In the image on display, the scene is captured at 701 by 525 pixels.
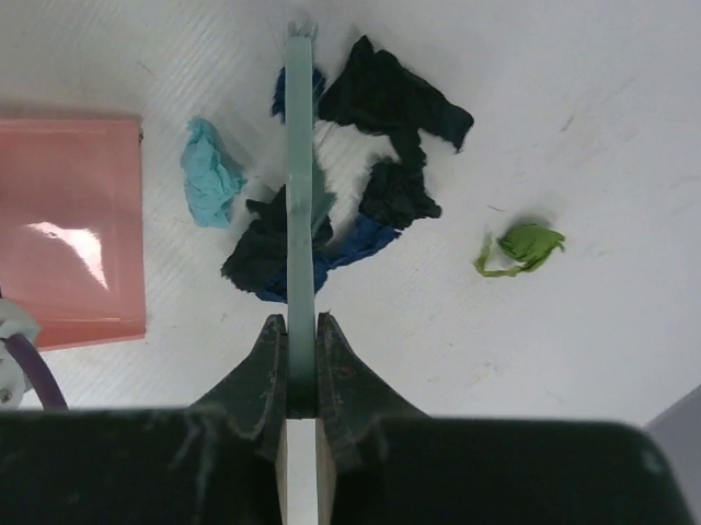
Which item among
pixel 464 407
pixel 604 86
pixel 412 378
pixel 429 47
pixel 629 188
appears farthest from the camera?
pixel 464 407

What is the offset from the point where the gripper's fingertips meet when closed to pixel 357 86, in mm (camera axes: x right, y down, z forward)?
(18, -113, 106)

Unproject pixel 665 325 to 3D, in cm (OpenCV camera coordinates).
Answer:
(25.6, 5.2, 40.7)

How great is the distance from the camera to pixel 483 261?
342 mm

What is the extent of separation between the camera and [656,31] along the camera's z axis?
0.977ft

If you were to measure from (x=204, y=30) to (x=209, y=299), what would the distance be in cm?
16.6

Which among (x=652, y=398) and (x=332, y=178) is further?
(x=652, y=398)

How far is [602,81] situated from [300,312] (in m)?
0.282

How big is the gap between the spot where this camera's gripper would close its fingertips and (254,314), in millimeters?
188

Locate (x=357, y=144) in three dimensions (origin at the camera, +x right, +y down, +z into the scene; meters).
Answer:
(0.004, -0.072, 0.290)

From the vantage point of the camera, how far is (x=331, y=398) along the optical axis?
8.1 cm

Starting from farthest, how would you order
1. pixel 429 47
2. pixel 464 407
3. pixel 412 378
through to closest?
pixel 464 407 > pixel 412 378 > pixel 429 47

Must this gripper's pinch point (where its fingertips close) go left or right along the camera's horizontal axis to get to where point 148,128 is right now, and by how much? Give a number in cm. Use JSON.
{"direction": "left", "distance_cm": 10.1}

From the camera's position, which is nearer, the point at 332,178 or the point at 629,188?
the point at 332,178

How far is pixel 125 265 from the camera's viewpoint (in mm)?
294

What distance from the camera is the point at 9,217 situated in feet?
0.874

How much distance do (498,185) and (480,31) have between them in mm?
96

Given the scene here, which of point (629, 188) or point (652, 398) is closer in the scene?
point (629, 188)

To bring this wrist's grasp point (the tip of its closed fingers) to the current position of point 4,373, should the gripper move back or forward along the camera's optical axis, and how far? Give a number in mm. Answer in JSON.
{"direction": "forward", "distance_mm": 31}

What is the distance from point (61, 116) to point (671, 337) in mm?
479

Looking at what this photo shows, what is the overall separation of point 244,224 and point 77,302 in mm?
124

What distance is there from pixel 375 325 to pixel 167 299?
0.489ft

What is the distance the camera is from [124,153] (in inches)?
10.43

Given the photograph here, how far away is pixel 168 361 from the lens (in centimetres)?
33.0

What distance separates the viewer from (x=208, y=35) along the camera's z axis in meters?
0.248

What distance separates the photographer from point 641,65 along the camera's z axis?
305mm

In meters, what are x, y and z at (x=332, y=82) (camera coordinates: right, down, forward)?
(-0.011, -0.103, 0.271)
